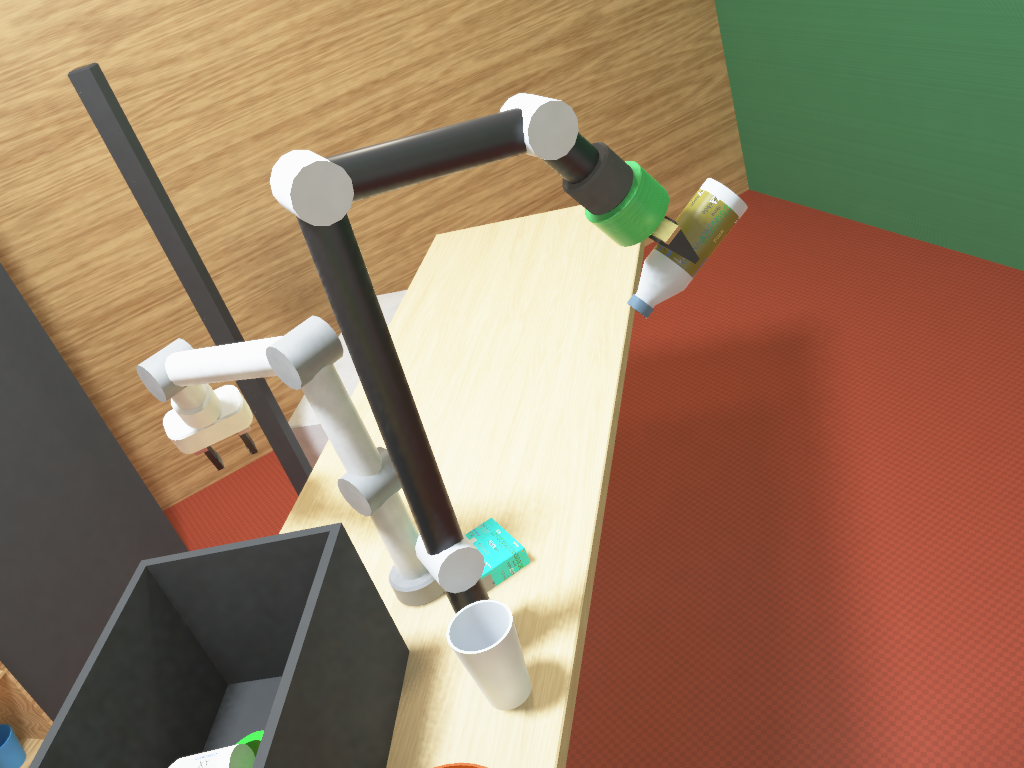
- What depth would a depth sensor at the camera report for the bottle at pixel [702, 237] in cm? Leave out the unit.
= 109
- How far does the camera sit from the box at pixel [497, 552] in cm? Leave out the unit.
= 127
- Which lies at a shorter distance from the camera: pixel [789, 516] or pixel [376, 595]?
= pixel [376, 595]
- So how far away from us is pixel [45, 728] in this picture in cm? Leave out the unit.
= 219
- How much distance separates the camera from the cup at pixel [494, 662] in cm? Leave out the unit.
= 104
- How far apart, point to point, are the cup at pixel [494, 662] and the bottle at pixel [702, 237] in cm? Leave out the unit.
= 52
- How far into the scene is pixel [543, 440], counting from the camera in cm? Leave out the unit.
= 149
